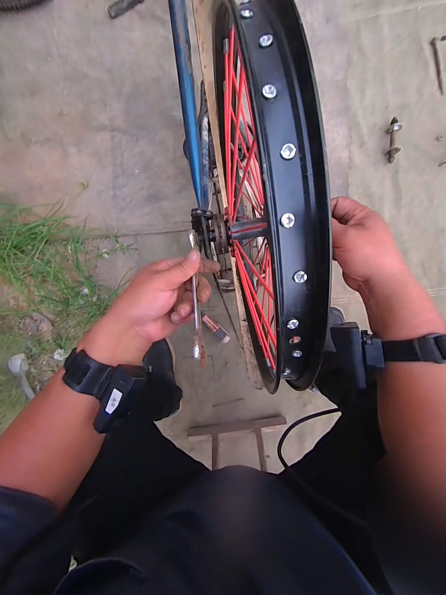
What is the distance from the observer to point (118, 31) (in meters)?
0.729

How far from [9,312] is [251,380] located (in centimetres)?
84.7

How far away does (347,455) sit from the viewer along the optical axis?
363 millimetres

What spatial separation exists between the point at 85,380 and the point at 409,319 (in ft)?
1.119

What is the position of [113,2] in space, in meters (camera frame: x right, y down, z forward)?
(-0.353, -0.943, 0.706)

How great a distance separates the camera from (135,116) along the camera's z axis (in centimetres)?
75.1

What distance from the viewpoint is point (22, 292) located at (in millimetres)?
756

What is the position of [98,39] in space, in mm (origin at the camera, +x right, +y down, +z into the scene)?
(-409, -843, 720)

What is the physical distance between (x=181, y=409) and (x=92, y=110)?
1034mm

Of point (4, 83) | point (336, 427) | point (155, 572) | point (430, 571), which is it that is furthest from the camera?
point (4, 83)

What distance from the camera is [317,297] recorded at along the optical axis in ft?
0.476

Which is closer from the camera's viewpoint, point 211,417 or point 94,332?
point 94,332

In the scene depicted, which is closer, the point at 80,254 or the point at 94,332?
the point at 94,332

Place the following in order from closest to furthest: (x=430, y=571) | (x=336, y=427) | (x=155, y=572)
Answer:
(x=155, y=572), (x=430, y=571), (x=336, y=427)

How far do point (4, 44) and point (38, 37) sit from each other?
0.117 metres

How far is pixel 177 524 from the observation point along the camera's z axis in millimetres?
252

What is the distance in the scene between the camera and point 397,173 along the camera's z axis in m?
0.720

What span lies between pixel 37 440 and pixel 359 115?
1.069 m

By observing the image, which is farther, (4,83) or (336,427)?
(4,83)

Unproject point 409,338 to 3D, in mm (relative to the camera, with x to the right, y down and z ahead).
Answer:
(185, 41, 235)

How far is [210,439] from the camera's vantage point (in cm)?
72.9

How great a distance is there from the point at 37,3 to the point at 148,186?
27.11 inches

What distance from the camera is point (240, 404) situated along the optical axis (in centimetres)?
73.3
